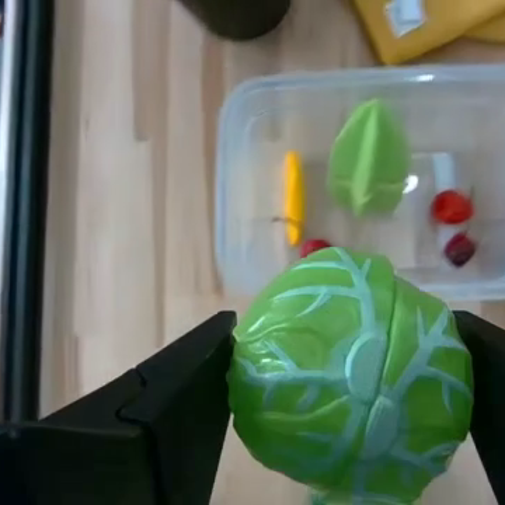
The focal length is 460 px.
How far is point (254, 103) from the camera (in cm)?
26.0
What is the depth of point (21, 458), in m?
0.035
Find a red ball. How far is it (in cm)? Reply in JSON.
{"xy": [452, 204], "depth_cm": 30.2}
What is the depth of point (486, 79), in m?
0.238
